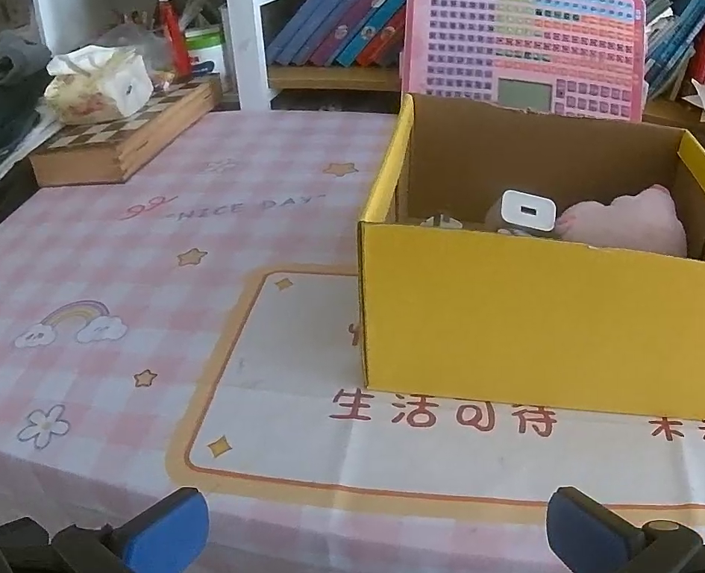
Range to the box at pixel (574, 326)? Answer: About 11.1 in from the camera.
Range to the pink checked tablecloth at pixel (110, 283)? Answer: About 17.8 in from the camera.
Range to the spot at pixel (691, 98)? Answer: About 24.9 in from the camera.
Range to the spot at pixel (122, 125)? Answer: About 25.3 in from the camera.
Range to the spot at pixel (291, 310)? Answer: About 16.1 in from the camera.
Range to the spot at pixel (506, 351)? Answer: About 11.9 in from the camera.
